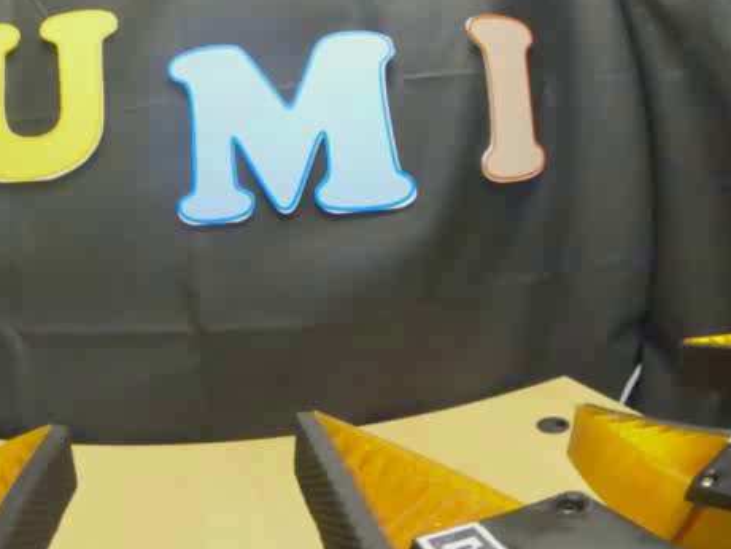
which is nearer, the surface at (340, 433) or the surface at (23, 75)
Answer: surface at (340, 433)
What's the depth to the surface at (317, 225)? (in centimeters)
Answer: 62.8
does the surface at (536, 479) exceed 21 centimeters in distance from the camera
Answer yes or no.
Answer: yes
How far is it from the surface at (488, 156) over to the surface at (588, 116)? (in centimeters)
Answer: 25.4
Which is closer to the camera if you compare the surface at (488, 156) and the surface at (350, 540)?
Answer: surface at (350, 540)
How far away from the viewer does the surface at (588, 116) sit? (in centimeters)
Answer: 77.8
